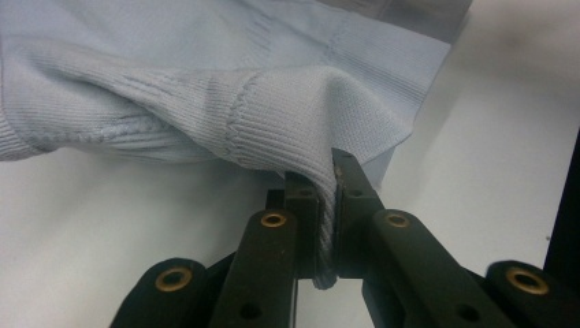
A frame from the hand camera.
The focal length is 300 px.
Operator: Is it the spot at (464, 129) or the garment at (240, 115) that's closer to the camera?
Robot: the garment at (240, 115)
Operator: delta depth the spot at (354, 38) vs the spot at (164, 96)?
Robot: about 102 millimeters
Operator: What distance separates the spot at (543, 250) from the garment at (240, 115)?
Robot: about 177 millimeters
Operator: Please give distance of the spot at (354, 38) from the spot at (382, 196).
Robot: about 108 millimeters
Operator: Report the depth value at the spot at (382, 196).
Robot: about 173 millimeters
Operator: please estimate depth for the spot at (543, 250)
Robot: about 159 millimeters
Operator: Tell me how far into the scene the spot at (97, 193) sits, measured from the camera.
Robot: about 176 millimeters
